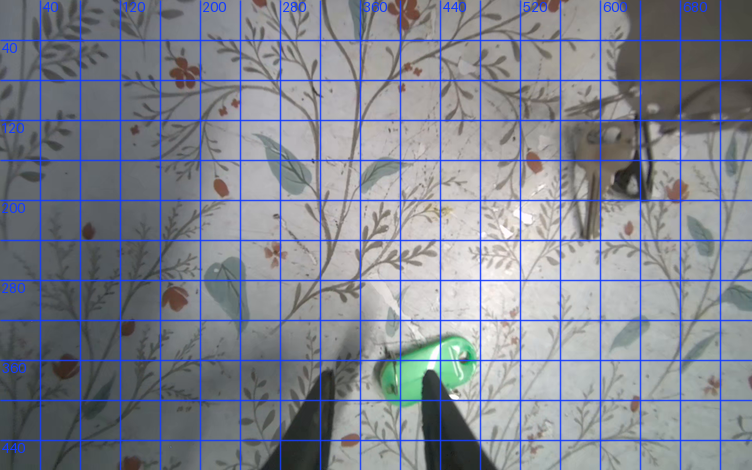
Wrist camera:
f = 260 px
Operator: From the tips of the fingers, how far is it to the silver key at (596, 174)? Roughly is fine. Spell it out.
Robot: one hundred forty-two millimetres
